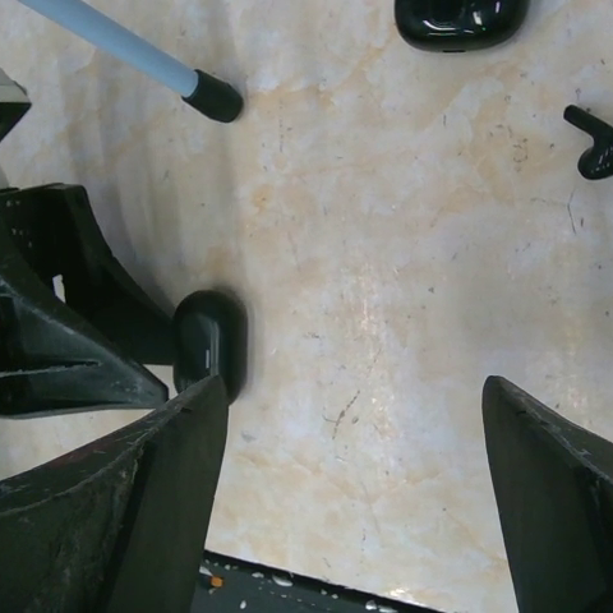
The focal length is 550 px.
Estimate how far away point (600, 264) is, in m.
0.211
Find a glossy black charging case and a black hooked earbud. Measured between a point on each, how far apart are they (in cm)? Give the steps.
Glossy black charging case: pixel (450, 26), depth ≈ 20.8 cm
Black hooked earbud: pixel (604, 160), depth ≈ 19.6 cm
Difference across the image ≈ 7.6 cm
Depth difference = 20.8 - 19.6 = 1.2 cm
Total distance = √(difference across the image² + depth difference²) = √(7.6² + 1.2²) = 7.7 cm
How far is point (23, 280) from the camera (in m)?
0.253
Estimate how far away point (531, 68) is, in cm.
21.4
